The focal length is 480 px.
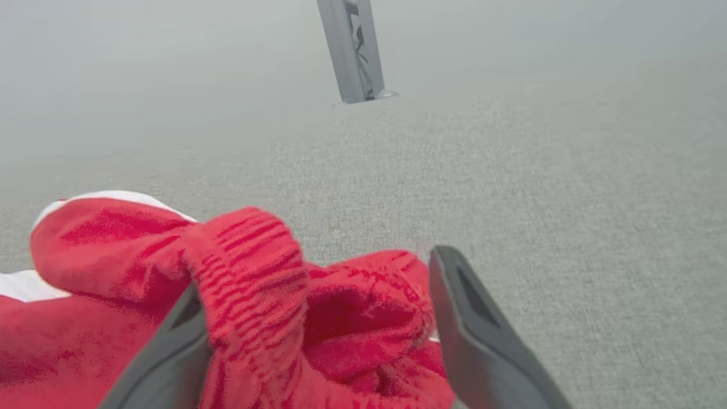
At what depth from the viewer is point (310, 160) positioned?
12.98 inches

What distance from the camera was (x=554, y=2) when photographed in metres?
0.631

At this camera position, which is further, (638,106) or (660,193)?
(638,106)

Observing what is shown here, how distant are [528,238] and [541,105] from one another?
14.4 cm

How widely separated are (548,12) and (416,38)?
0.171 metres

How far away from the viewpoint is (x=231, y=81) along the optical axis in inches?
27.64

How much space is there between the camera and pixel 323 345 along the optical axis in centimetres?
12.7

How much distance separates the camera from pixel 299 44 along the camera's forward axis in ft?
2.200

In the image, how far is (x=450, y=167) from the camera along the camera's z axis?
29.2 cm

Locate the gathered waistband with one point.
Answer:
(262, 287)

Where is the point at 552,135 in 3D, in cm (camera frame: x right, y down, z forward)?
(11.6, -4.2, 30.3)

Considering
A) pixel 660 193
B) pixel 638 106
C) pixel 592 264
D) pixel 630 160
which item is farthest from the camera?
pixel 638 106

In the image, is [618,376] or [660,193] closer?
[618,376]

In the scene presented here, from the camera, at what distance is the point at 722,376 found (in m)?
0.164

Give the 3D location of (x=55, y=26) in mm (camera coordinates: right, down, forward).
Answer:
(-447, -259, 660)

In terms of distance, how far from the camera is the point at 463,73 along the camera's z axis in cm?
68.9

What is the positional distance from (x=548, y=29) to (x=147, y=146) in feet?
1.729

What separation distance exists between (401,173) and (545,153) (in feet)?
0.276
